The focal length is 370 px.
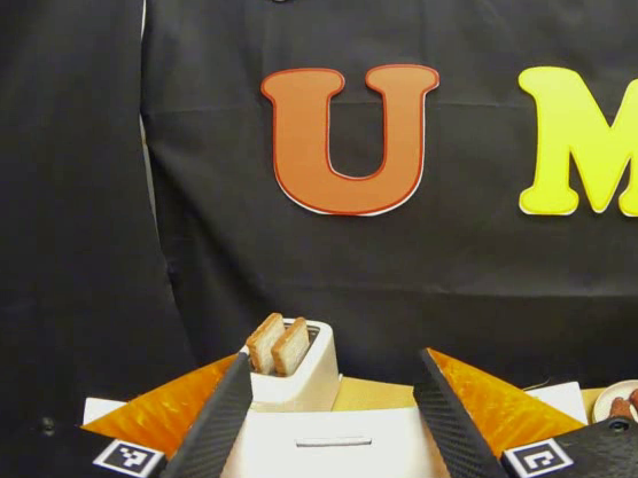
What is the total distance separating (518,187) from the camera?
1.694 feet

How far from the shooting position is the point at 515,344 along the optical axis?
58.9cm

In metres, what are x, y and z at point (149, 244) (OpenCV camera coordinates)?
(-0.333, 0.017, 0.666)

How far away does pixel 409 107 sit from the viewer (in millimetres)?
531

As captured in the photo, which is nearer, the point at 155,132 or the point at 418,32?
the point at 418,32

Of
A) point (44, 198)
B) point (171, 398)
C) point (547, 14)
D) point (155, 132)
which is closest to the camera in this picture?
point (171, 398)

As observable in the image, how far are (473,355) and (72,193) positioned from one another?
31.56 inches

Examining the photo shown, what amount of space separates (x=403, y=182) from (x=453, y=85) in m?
0.199

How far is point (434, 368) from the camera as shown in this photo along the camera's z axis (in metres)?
0.132

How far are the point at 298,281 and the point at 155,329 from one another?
33.3 centimetres

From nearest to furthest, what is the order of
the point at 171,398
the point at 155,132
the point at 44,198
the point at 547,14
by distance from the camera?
1. the point at 171,398
2. the point at 547,14
3. the point at 44,198
4. the point at 155,132

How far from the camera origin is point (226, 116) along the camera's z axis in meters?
0.616

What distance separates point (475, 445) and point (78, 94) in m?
0.723

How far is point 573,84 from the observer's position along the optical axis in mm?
431

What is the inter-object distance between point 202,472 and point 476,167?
0.566 m

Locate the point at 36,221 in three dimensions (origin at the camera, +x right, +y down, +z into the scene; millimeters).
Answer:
(-488, -22, 489)

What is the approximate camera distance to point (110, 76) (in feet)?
1.761

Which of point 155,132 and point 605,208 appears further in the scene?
point 155,132

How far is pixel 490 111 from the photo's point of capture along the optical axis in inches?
19.47

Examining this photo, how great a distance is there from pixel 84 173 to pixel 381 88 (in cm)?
54.0

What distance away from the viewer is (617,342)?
52.5 cm

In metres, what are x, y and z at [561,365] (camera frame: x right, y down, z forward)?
(0.474, 0.298, 0.573)

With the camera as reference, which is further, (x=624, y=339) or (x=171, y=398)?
(x=624, y=339)
